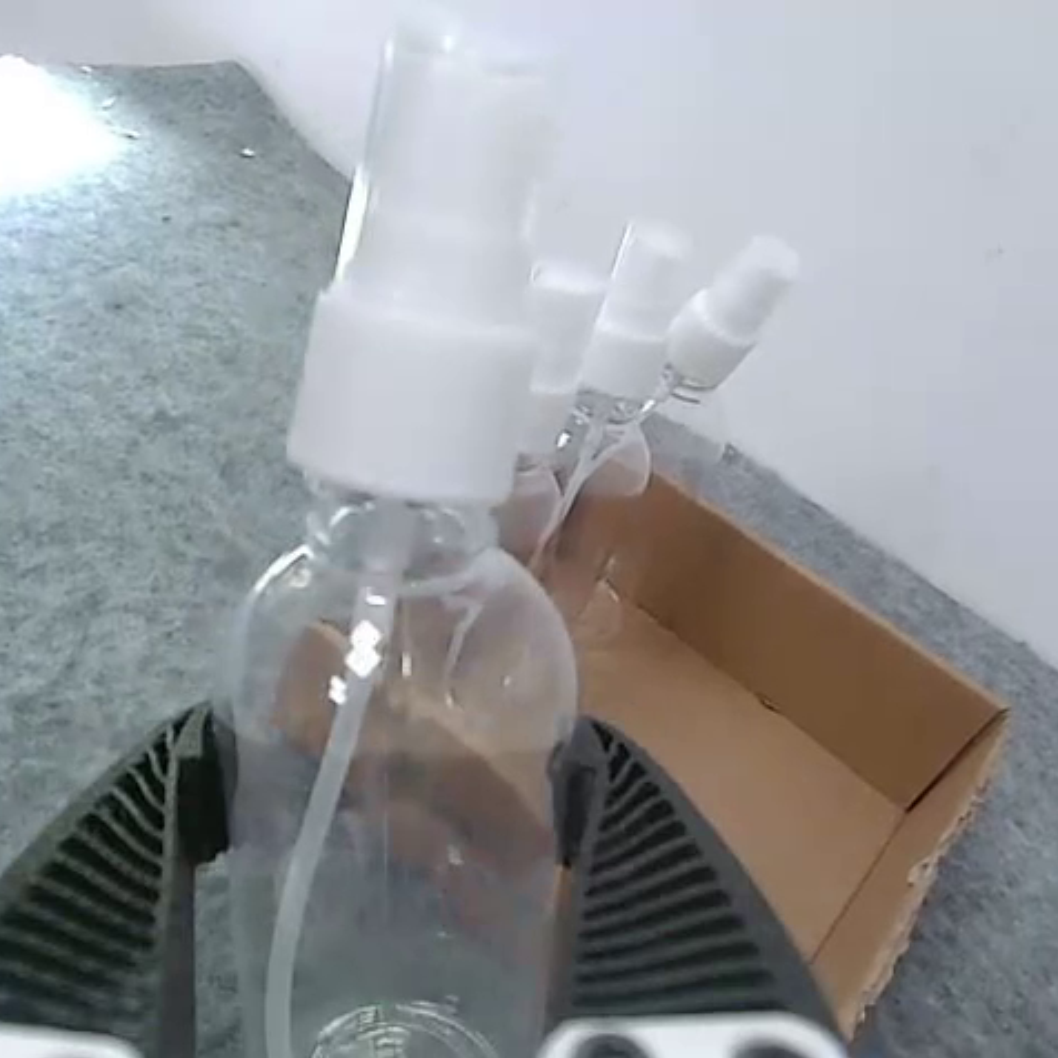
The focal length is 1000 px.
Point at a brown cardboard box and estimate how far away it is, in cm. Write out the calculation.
Position in the image: (830, 745)
Edge pixels: (576, 626), (932, 873)
Size in the image = √((932 - 576)² + (873 - 626)²) = 433 px
True size ≈ 14.0 cm
Distance from the camera = focal length · true size / size in the image = 1000 · 14.0 / 433 = 32.3 cm
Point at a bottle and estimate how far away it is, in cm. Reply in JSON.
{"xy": [401, 701], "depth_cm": 11.5}
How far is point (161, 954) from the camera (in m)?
0.088
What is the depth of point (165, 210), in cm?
55.2
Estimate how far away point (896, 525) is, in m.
0.472
